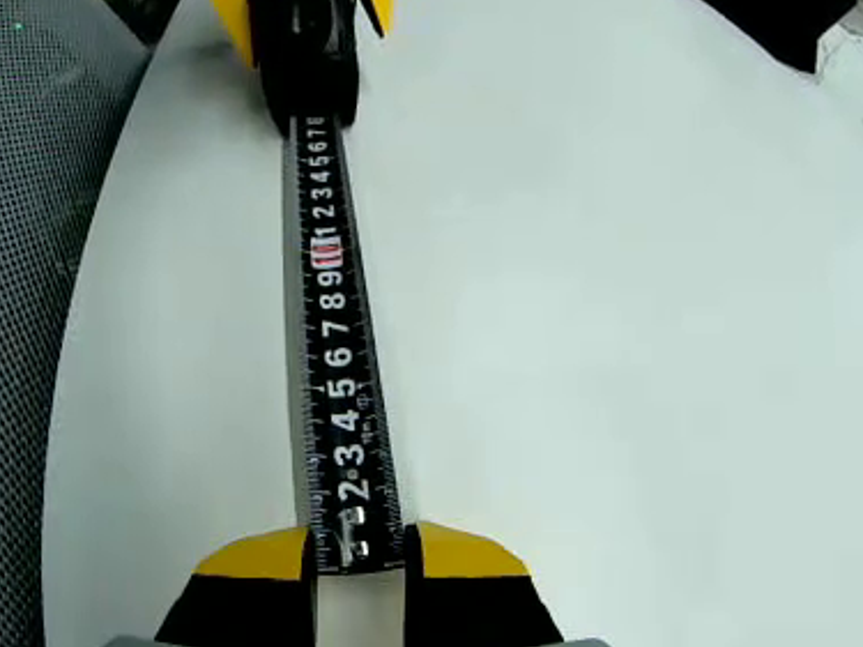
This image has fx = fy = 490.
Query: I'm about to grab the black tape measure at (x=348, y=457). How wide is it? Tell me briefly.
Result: Maybe 2.3 centimetres.
